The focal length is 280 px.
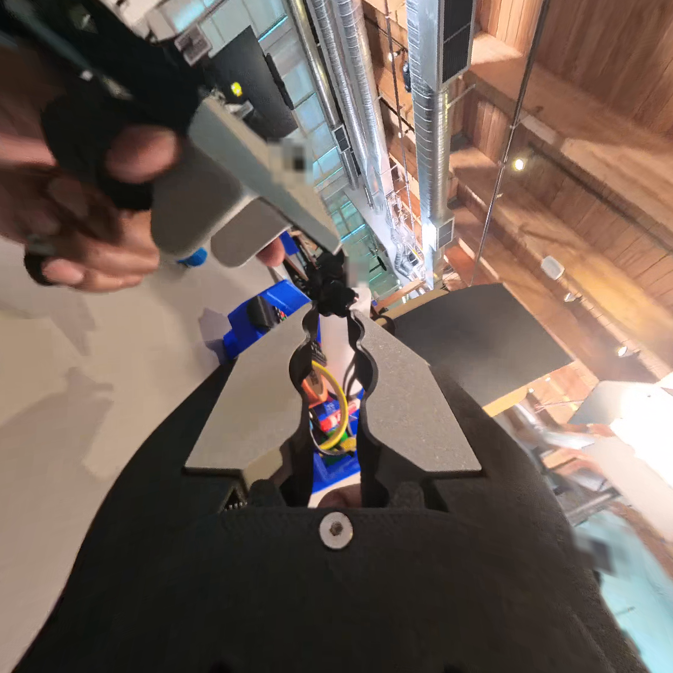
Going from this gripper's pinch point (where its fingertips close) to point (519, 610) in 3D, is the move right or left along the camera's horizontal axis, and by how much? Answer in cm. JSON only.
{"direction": "right", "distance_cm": 2.9}

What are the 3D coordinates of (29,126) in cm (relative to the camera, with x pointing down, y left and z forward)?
(-7.5, 10.9, 10.1)

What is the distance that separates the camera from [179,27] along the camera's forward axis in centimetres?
448.2

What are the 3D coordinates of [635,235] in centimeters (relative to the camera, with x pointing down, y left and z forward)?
(-93.6, -275.6, 260.4)

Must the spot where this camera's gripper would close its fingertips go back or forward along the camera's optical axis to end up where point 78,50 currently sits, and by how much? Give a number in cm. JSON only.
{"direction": "back", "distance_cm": 6.5}

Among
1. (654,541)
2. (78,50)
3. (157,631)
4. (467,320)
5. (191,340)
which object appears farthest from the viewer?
(654,541)

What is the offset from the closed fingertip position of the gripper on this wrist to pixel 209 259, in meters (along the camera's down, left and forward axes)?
(-0.101, 0.192, 0.276)

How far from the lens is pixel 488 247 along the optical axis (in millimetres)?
4686

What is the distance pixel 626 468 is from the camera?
56.5 cm

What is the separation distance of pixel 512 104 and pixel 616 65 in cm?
66.1

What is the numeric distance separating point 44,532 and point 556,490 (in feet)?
18.362

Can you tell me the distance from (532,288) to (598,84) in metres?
2.605

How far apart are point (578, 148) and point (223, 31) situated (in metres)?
5.948

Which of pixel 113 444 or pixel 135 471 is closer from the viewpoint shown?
pixel 135 471

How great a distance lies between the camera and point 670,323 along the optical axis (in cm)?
268.4

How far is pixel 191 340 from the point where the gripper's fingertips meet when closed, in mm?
190

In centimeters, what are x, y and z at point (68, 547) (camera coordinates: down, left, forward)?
(9.0, 11.4, 12.0)

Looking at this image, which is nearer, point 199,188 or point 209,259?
point 199,188

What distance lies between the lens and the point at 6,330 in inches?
5.70

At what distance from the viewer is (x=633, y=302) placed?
9.269ft

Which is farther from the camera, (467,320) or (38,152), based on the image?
(467,320)

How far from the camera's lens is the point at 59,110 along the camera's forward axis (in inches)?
3.48

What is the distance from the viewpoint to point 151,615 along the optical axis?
0.041 meters

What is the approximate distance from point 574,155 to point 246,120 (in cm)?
309.2

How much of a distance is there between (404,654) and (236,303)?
434 mm

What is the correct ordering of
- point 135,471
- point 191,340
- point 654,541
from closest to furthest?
point 135,471 < point 191,340 < point 654,541

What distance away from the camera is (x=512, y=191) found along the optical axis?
3546 mm
